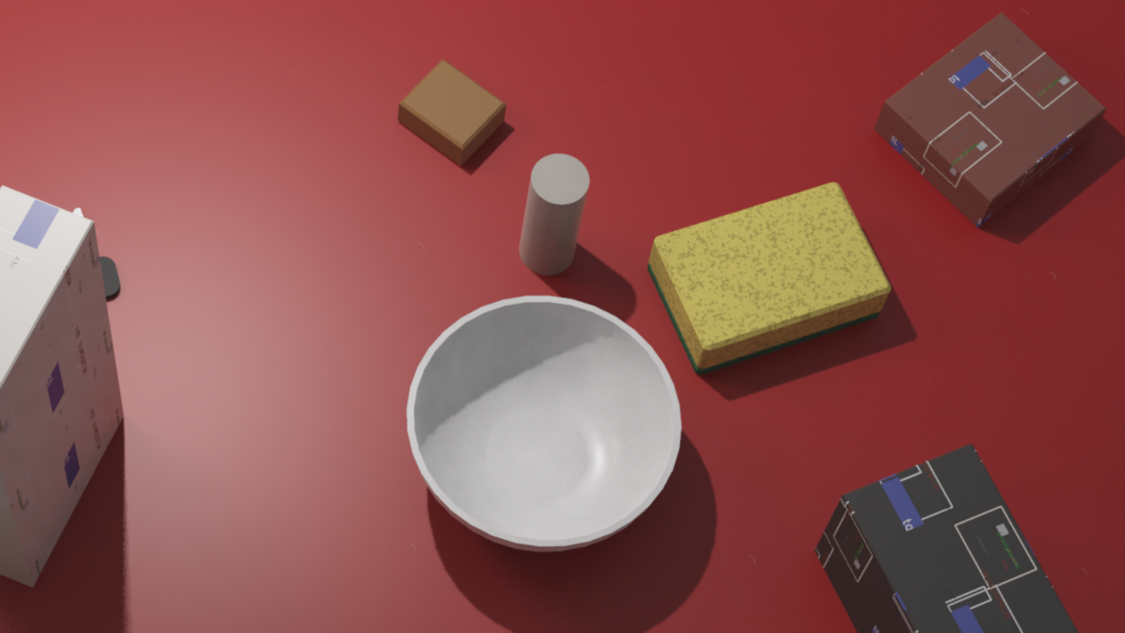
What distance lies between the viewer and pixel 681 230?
45.21 inches

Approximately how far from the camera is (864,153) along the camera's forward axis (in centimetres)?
121.2

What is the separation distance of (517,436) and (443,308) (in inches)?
2.98

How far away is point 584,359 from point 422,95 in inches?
6.30

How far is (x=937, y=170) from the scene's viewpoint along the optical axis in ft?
3.923

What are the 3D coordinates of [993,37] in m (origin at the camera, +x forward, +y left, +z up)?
(1.218, -0.216, 0.140)

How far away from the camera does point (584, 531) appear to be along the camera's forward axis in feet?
3.567

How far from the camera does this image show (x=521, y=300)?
1105mm

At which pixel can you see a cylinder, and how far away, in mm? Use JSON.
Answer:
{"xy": [553, 214], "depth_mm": 1111}

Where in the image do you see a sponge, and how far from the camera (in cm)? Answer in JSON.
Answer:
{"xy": [767, 278], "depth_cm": 114.1}

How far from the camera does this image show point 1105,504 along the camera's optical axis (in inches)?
44.77

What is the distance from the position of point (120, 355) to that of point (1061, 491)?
0.443 meters

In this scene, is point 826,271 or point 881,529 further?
point 826,271

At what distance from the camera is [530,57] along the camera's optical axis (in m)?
1.219

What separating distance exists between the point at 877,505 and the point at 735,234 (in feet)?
0.540

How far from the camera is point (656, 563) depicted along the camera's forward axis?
1.102m

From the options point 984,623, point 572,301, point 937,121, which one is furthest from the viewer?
point 937,121

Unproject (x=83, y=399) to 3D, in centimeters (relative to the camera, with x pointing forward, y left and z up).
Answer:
(103.3, 20.3, -3.5)

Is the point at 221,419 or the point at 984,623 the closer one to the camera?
the point at 984,623
